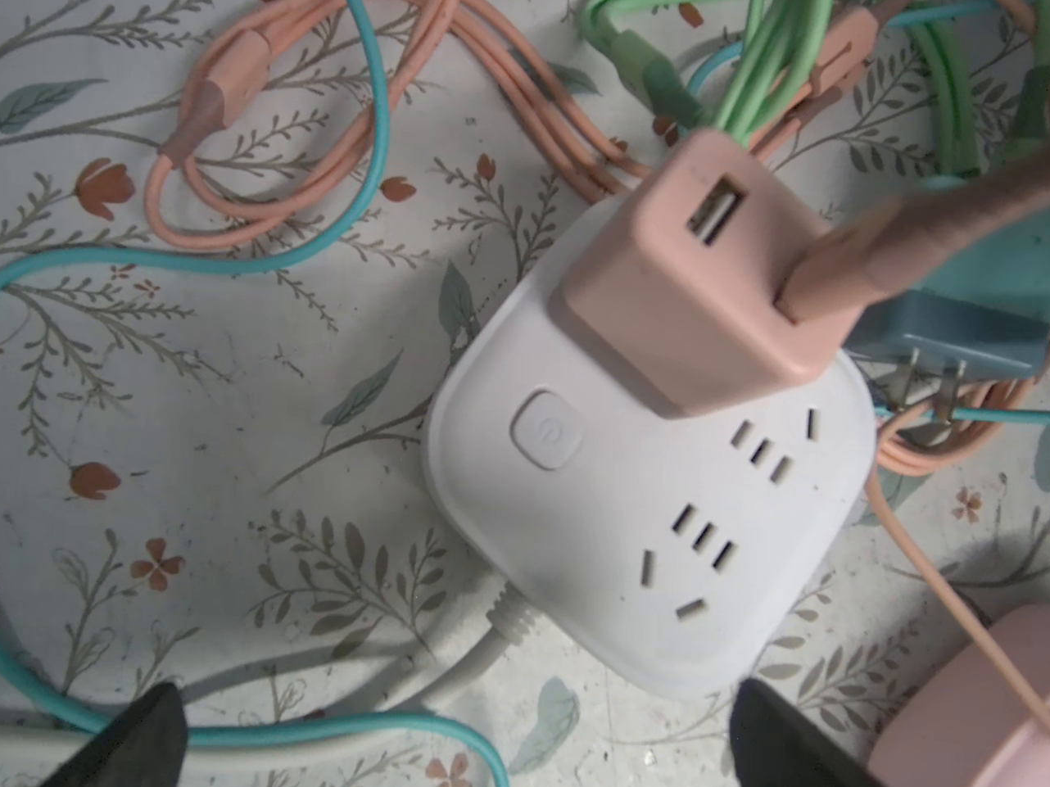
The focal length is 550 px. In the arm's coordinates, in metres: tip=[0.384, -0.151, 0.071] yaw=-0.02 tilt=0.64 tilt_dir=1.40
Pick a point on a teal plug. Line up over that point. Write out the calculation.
Teal plug: at (976, 318)
Where the gripper would land: (427, 634)
Gap right in the picture ≈ 0.146 m
Gap up in the picture ≈ 0.078 m
Picture right, in the arm's axes = (cos(yaw), sin(yaw)) = (cos(-0.02), sin(-0.02)) = (1.000, -0.020)
Picture up, in the arm's axes = (-sin(yaw), cos(yaw)) = (0.020, 1.000)
Move = gap right · picture right + gap up · picture up = 0.146 · (1.000, -0.020) + 0.078 · (0.020, 1.000) = (0.148, 0.075) m
New position = tip + move = (0.384, -0.151) + (0.148, 0.075) = (0.532, -0.076) m
Length of the move = √(0.148² + 0.075²) = 0.166 m
Lined up already (within 0.02 m)? 0.166 ≥ 0.02, so no
